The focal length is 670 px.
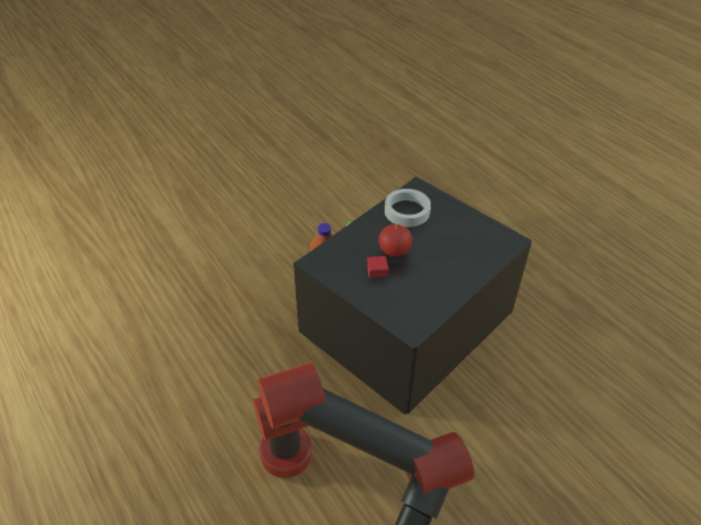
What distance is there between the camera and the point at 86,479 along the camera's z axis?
1238 mm

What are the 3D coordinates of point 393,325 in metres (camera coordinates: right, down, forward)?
(0.078, 0.115, 1.224)

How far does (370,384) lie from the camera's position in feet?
4.526

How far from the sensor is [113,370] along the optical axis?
4.627 ft

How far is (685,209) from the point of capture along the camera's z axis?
1790 millimetres

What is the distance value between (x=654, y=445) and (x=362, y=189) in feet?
3.126

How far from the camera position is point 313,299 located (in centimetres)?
135.8

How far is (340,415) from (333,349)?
1.496ft

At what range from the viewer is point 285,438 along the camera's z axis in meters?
1.179

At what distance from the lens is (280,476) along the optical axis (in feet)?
4.057

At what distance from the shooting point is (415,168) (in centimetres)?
191.1

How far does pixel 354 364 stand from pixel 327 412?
0.426 metres

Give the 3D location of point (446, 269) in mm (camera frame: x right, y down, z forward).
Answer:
(189, 14, 1325)

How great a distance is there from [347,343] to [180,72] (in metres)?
1.359
